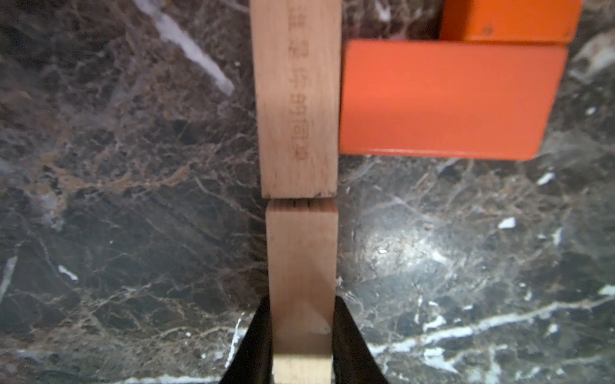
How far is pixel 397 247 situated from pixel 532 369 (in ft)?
0.315

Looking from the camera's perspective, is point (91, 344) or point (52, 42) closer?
point (52, 42)

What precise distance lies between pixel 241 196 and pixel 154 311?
0.234 ft

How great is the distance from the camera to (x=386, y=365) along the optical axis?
0.353 ft

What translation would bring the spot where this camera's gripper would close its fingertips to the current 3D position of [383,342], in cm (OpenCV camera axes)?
(3.9, 2.0, 0.9)

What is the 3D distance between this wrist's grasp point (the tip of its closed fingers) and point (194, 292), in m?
0.050

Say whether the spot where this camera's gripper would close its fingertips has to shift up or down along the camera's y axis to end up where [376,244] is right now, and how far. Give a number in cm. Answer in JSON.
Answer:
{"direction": "up", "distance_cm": 2.8}

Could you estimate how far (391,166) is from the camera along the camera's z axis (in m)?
0.082

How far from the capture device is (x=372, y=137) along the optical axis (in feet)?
0.214

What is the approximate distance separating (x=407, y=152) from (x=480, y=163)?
0.124ft

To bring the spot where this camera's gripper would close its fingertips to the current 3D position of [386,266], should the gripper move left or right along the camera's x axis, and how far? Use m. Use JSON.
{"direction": "right", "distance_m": 0.036}

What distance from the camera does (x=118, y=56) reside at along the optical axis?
2.93 inches

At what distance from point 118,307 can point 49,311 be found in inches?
1.37

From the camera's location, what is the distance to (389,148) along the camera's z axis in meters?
0.066

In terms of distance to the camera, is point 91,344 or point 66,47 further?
point 91,344

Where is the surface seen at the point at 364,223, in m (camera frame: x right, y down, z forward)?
(0.026, 0.014, 0.088)

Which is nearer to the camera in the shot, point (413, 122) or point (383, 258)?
point (413, 122)

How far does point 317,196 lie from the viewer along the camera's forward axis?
7.1cm

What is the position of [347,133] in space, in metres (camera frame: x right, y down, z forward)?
(0.014, -0.015, 0.065)

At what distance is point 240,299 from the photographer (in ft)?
0.326

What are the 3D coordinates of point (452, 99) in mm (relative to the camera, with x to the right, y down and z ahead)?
(43, -23, 62)

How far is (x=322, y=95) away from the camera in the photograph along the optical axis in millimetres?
63

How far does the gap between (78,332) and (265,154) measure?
0.132 metres

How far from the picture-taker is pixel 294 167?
0.224ft

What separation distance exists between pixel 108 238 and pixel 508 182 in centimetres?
16.5
